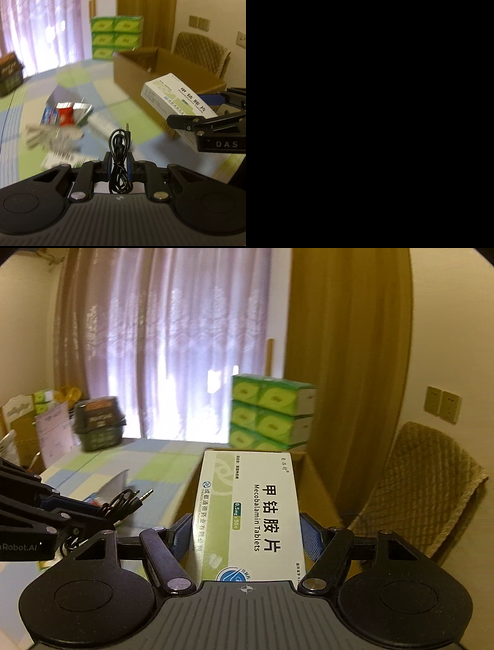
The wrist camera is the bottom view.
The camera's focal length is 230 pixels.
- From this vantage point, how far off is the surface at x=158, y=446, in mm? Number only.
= 776
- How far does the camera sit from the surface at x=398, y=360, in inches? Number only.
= 26.9
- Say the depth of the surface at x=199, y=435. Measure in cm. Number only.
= 174.6
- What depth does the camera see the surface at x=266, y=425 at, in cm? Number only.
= 66.3
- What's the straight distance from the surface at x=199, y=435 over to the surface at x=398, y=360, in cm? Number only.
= 142.9
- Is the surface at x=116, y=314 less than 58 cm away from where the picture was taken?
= no
